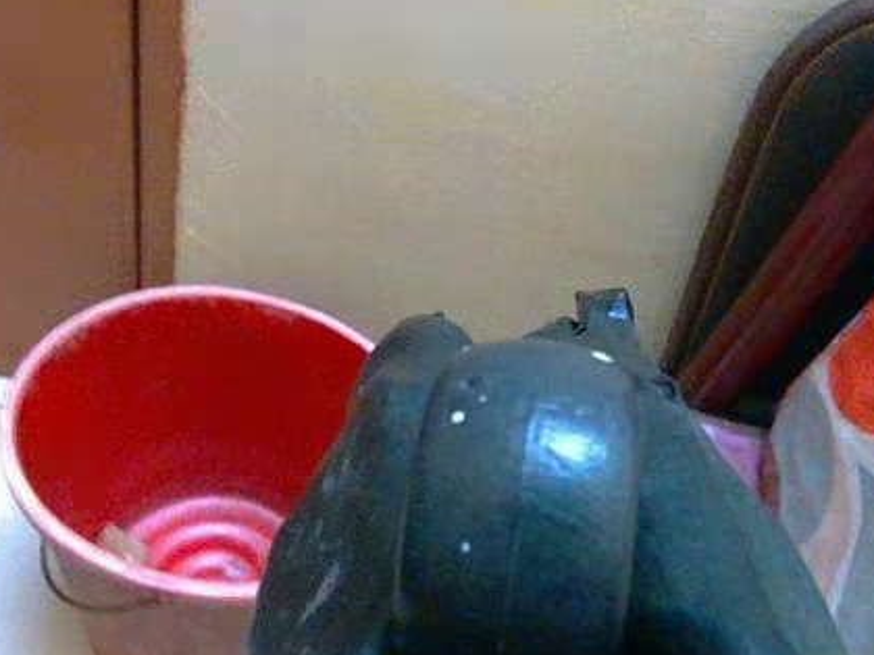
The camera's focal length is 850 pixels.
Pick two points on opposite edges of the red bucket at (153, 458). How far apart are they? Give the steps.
Actual span ≈ 29.0 cm
Edges: (85, 629), (223, 287)
Span in pixels = sqrt((223 - 85)^2 + (629 - 287)^2) = 369 px
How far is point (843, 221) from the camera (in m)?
0.527
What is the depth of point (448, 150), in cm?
66.8
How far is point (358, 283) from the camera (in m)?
0.772
